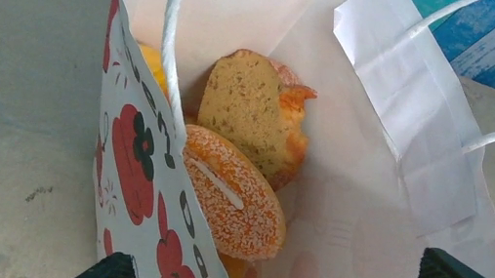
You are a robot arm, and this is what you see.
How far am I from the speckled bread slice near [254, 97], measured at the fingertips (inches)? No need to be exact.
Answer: 8 in
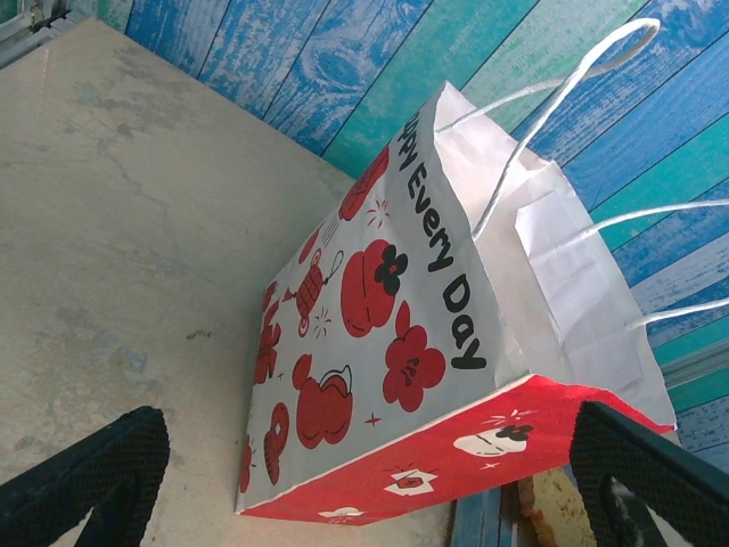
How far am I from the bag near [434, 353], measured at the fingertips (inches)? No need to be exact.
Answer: 4 in
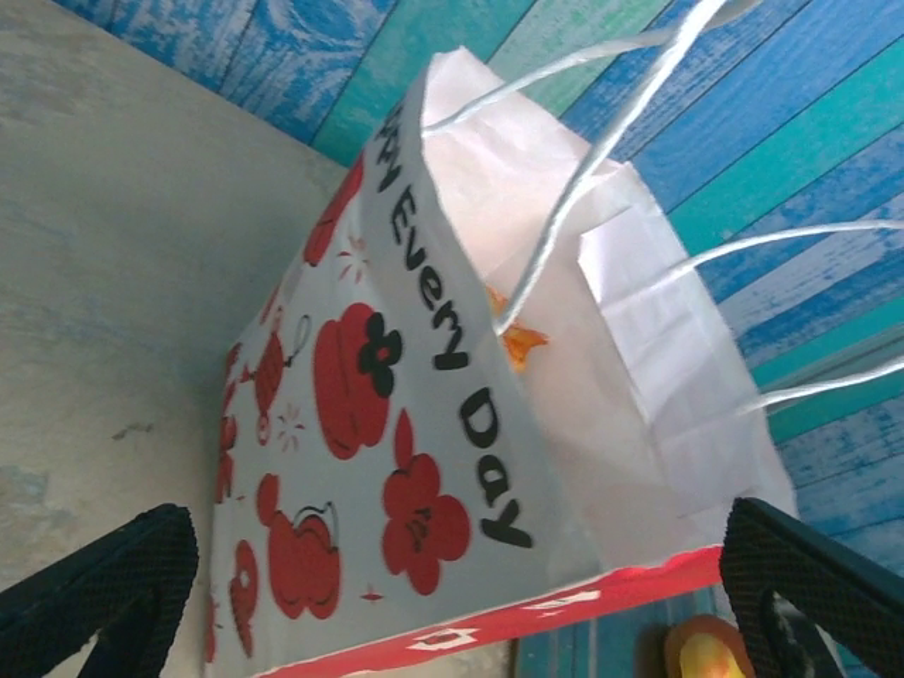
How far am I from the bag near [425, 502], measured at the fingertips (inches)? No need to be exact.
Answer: 3 in
